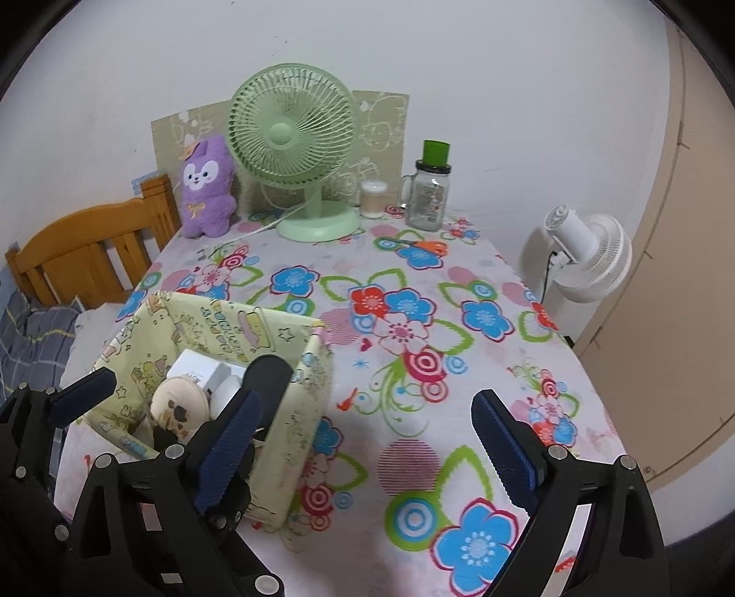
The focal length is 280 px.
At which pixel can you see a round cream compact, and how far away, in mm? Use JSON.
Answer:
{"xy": [177, 407], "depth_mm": 216}

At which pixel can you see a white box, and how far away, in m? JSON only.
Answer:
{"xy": [195, 370], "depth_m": 0.249}

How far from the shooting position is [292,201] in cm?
61.6

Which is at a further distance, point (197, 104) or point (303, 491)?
point (197, 104)

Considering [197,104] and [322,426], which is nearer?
[322,426]

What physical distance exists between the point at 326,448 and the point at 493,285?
35.8 centimetres

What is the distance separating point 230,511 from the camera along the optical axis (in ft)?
0.23

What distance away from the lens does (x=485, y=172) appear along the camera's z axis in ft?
2.02

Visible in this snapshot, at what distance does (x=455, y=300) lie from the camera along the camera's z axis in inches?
15.77

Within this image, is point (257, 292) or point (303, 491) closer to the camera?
point (303, 491)

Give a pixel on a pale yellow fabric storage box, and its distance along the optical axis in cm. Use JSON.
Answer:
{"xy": [294, 436], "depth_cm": 17.4}

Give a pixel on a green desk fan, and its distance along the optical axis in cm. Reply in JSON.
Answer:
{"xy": [294, 147], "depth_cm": 35.3}

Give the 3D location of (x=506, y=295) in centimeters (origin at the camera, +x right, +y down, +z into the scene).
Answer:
(22.9, -3.0, 41.6)

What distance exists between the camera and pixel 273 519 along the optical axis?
152 millimetres

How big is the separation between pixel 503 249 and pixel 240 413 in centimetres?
87.4

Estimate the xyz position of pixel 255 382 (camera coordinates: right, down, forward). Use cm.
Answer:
(-9.1, 5.6, 21.9)

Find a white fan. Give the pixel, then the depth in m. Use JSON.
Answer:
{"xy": [588, 253], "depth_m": 0.576}

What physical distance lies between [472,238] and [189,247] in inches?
23.43

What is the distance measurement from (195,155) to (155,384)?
483 millimetres

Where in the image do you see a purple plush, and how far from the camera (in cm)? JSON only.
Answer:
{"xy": [205, 188], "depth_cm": 46.5}

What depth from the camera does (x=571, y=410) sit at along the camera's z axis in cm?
26.2

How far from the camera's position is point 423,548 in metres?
0.17

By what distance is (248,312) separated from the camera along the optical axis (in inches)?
9.06
